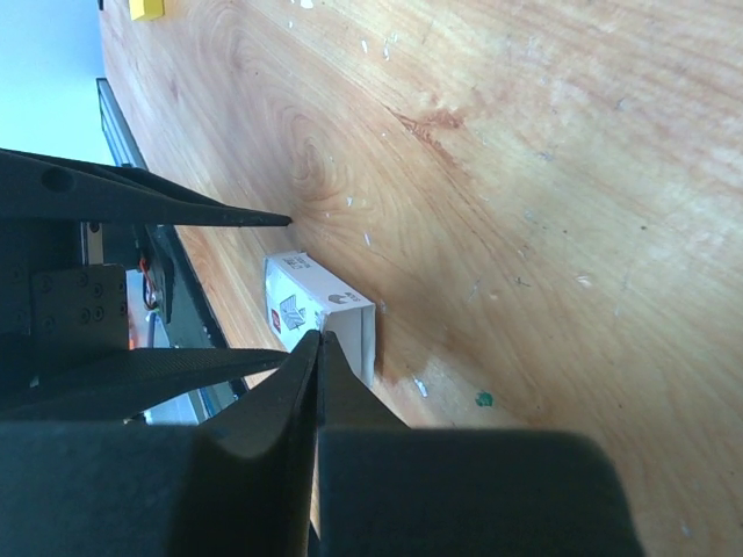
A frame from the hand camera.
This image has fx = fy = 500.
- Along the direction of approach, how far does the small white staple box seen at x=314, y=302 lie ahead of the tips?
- 1.1 centimeters.
